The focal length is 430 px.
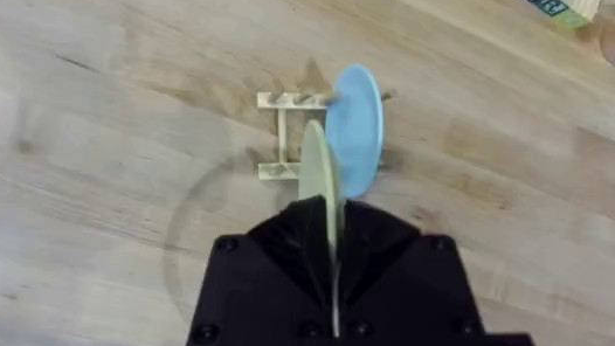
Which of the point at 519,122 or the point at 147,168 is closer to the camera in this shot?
the point at 147,168

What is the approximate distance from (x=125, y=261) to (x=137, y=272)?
1.5cm

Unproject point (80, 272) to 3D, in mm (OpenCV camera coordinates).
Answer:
(-202, 89, 391)

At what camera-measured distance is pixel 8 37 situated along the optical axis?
1.252 feet

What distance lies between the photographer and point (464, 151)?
46.6cm

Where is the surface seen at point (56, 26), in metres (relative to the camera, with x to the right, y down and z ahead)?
(-0.219, -0.129, 0.389)

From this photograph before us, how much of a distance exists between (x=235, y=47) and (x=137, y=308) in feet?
0.857

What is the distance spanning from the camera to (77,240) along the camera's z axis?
0.390 meters

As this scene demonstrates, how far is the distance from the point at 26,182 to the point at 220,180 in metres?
0.163

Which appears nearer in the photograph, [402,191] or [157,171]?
[157,171]

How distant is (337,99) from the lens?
0.402 metres

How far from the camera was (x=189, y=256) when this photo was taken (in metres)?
0.409

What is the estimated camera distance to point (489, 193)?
0.471 metres

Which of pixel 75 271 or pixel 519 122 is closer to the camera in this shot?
pixel 75 271

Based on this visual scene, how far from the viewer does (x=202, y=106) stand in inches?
16.21

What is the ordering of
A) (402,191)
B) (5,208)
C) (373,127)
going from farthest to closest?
(402,191) → (5,208) → (373,127)

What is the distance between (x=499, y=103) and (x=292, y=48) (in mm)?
241

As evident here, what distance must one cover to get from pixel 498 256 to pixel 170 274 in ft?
1.153

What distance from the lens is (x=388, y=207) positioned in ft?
1.469

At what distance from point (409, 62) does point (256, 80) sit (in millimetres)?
164

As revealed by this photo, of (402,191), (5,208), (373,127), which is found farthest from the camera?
(402,191)

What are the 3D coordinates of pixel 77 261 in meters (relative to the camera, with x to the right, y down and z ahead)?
(-0.204, 0.079, 0.390)

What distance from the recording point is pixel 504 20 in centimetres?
47.6
